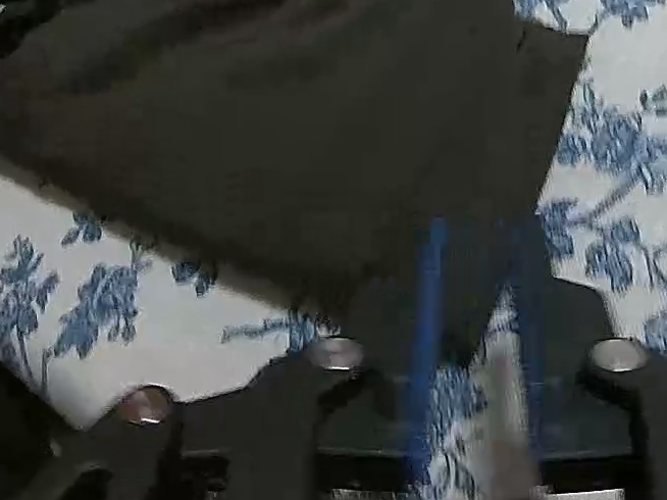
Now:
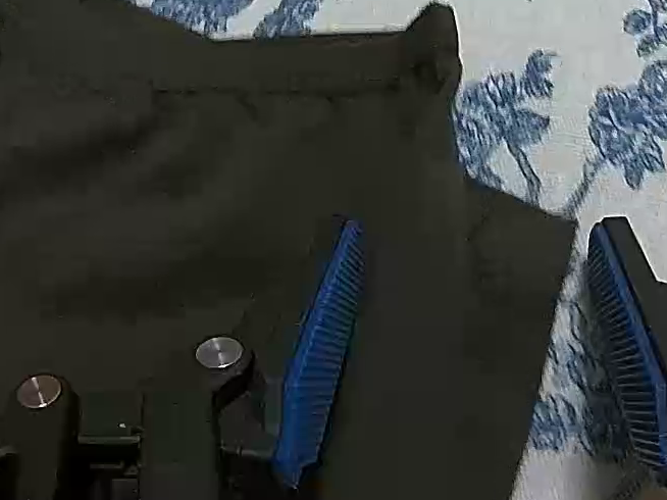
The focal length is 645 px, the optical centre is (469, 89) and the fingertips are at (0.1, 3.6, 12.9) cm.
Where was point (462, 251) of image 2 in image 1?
[511, 51]
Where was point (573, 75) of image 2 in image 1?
out of view
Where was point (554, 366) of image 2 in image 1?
[572, 116]
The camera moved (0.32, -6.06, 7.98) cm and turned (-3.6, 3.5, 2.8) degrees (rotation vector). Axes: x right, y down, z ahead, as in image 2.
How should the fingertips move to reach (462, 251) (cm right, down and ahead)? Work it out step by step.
Same point in image 1: (511, 51)
Lens distortion: small
Corrected for the turn = (511, 51) rotated by (3.6, -3.5, -2.8) degrees = (469, 9)
Shift in y = 9 - 251 = -242 px
Pixels from centre = 9 - 89 = -80 px
Depth = (focal length * move down - pixels from centre * move ahead) / shift = (645 * (-6.06) - (-80) * 7.98) / (-242) = (-3908.7 - (-638.4)) / (-242) = -3270.3 / (-242) = 13.5 cm
Right of the camera = (x - centre x) * depth / focal length = (462 - 469) * 13.5 / 645 = -0.1 cm
Down from the camera = (y - centre y) * depth / focal length = (251 - 89) * 13.5 / 645 = 3.4 cm
Offset = (right, down, depth) - fingertips = (-0.1, 3.4, 13.5) - (0.1, 3.6, 12.9) = (-0.2, -0.2, 0.6) cm
Between the fingers? maybe
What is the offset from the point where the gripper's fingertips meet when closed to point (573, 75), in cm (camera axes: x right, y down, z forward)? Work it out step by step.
Same point in image 1: out of view, so can't triangulate
Depth ≈ 16.6 cm
Right of the camera = (x - centre x) * depth / focal length = (573 - 469) * 16.6 / 645 = 2.7 cm
Down from the camera = (y - centre y) * depth / focal length = (75 - 89) * 16.6 / 645 = -0.4 cm
Offset = (right, down, depth) - fingertips = (2.7, -0.4, 16.6) - (0.1, 3.6, 12.9) = (2.6, -4.0, 3.7) cm
Between the fingers? no
